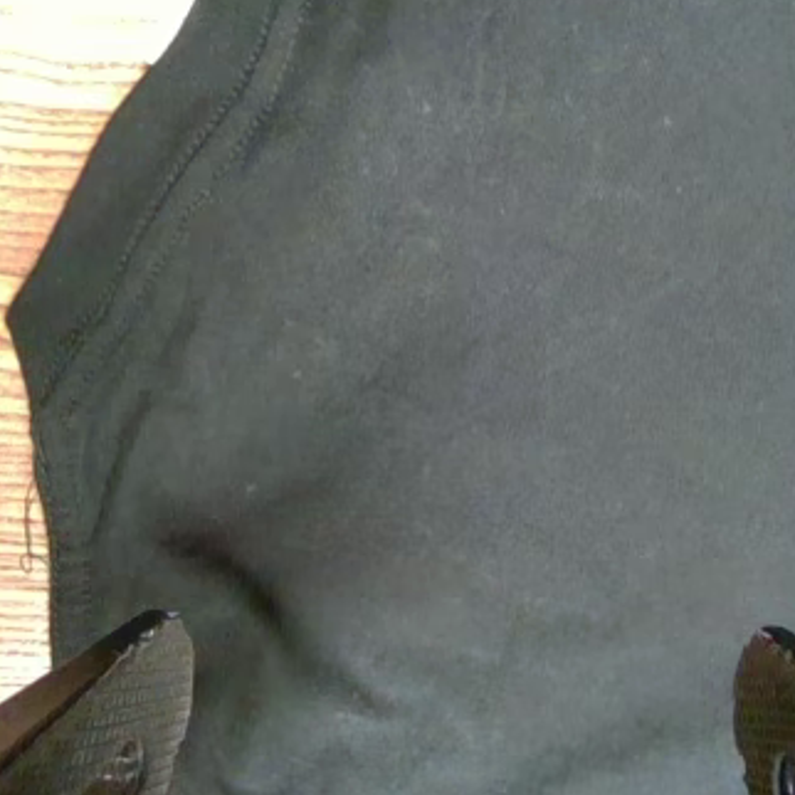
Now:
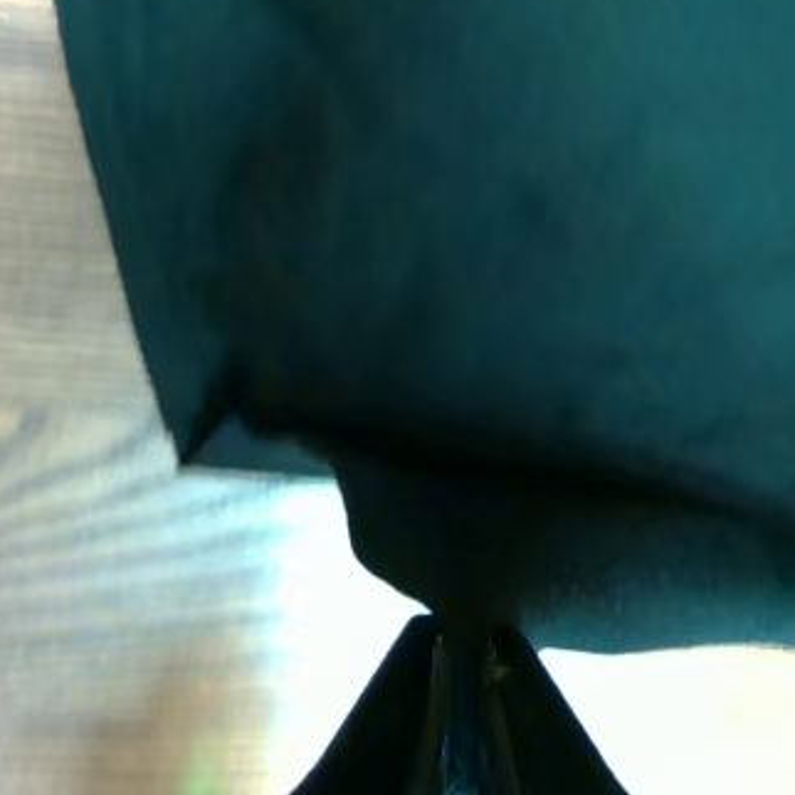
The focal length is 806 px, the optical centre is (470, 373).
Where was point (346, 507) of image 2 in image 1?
out of view
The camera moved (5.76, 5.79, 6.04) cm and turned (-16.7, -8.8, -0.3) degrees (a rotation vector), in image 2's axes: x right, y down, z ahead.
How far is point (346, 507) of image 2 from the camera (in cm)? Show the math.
Same point in image 1: out of view, so can't triangulate
Depth by eye ≈ 21.7 cm
